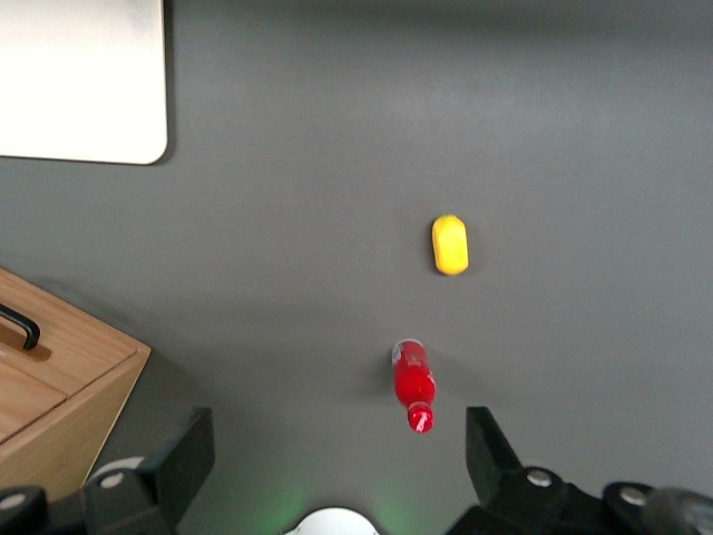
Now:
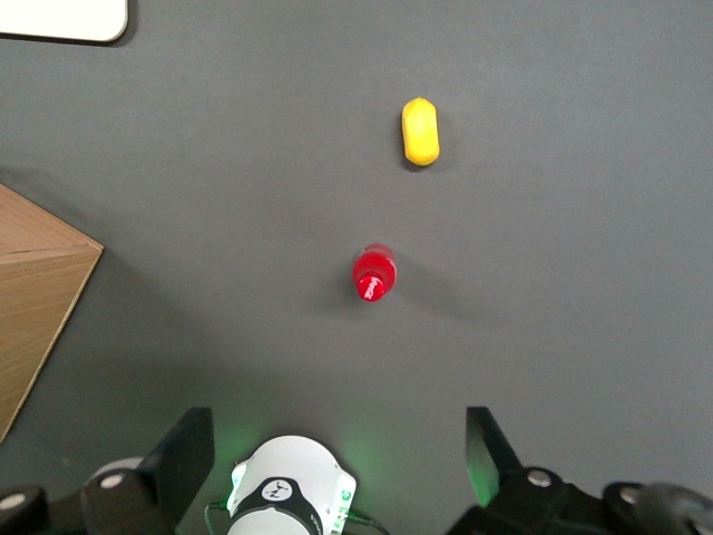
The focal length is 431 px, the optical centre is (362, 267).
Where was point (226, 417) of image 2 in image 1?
[272, 493]
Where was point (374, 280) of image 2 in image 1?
[425, 415]
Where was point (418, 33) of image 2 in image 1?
[446, 150]
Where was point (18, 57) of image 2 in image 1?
[63, 178]
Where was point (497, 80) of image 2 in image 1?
[519, 192]
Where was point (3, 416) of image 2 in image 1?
hidden
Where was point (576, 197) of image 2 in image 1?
[591, 294]
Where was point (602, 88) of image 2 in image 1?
[615, 197]
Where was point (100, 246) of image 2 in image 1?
[148, 349]
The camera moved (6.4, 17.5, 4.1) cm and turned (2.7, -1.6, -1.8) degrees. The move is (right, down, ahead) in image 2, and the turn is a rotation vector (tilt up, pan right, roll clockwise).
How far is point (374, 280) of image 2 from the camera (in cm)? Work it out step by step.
Match in image 1: (425, 415)
Lens distortion: small
Corrected for the turn = (425, 415) rotated by (-2.7, 1.6, 1.8) degrees = (433, 441)
Shift in y = 441 - 280 = 161 px
Pixels from centre = 441 - 267 = 174 px
Depth = (focal length * move down - pixels from centre * move ahead) / shift = (431 * 17.5 - 174 * 4.1) / 161 = (7542.5 - 713.4) / 161 = 6829.1 / 161 = 42.4 cm
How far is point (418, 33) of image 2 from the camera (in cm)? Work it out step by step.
Match in image 1: (446, 150)
Lens distortion: small
Corrected for the turn = (446, 150) rotated by (-2.7, 1.6, 1.8) degrees = (461, 174)
Shift in y = 174 - 33 = 141 px
Pixels from centre = 174 - 267 = -93 px
Depth = (focal length * move down - pixels from centre * move ahead) / shift = (431 * 17.5 - (-93) * 4.1) / 141 = (7542.5 - (-381.3)) / 141 = 7923.8 / 141 = 56.2 cm
